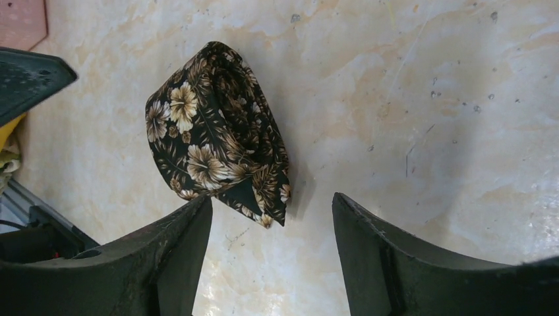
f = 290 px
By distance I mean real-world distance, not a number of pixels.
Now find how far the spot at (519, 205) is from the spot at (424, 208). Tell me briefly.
Estimated: 40 mm.
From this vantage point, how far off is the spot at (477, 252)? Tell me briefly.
141 mm, roughly.
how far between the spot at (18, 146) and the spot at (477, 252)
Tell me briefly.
About 707 mm apart.
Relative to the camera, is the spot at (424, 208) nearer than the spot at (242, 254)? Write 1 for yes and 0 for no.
1
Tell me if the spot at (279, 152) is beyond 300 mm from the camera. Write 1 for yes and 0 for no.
0
